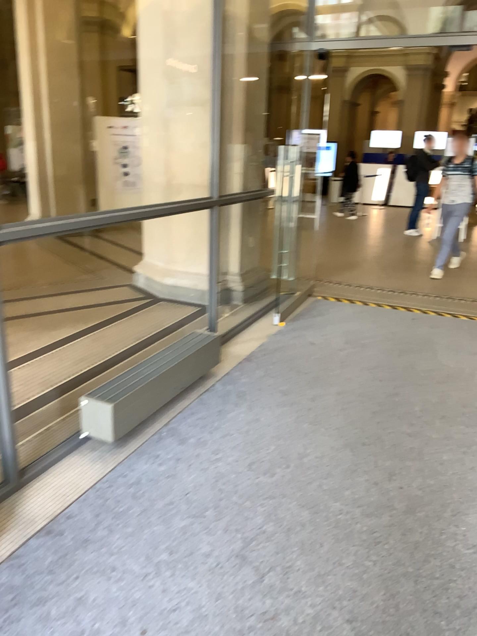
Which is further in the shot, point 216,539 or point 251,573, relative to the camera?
point 216,539

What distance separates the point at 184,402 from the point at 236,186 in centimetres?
219

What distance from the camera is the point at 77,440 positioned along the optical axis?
2750mm

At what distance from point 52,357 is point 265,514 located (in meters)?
2.21

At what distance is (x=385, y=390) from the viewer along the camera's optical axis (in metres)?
3.53

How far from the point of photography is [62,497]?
2.36m

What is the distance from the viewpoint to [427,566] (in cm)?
203

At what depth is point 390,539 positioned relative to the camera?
2.16m

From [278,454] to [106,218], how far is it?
149 cm

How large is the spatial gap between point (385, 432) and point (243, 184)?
2.64 m

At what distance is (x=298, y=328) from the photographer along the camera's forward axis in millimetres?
4695

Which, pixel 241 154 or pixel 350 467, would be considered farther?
pixel 241 154

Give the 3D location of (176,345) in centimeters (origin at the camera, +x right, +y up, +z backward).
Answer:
(-40, -19, -337)

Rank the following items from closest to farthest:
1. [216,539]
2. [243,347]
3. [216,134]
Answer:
[216,539] → [216,134] → [243,347]

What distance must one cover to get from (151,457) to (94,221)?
1206 mm

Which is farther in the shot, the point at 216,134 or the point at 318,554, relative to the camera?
the point at 216,134

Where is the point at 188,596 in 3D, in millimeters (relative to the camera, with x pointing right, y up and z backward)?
(-177, -979, -1857)

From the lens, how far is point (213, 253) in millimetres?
4004

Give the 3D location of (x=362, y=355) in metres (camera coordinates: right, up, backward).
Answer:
(0.96, -0.30, -4.13)

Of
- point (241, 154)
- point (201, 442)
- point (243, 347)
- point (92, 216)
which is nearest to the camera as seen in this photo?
point (92, 216)

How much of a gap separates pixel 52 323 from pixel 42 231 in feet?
7.89

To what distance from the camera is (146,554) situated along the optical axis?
2047 millimetres

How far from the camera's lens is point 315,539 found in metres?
2.15
